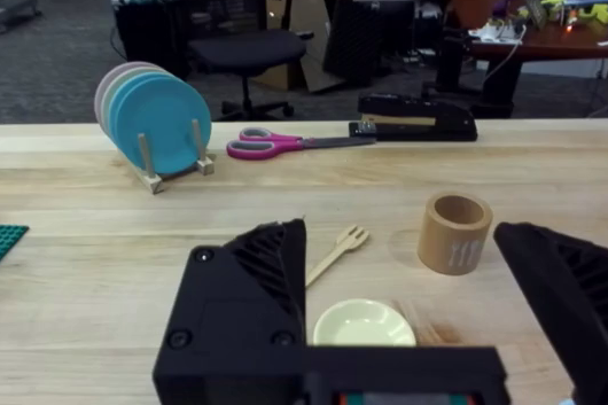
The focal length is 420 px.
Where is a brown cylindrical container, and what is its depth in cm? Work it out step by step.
Pixel: (456, 232)
Edge pixels: (443, 274), (463, 196)
Apparent size = √((463 − 443)² + (274 − 196)²) = 81 px
Real size ≈ 7.7 cm
Distance = focal length × real size ÷ apparent size = 420 × 7.7 ÷ 81 = 39.9 cm
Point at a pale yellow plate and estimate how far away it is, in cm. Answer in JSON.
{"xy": [363, 325], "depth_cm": 34.6}
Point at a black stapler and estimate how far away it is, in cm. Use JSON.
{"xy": [416, 116], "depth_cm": 59.1}
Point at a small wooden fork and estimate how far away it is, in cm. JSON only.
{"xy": [335, 252], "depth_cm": 41.5}
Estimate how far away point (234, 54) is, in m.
1.96
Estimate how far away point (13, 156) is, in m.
0.57
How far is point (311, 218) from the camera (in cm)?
46.4
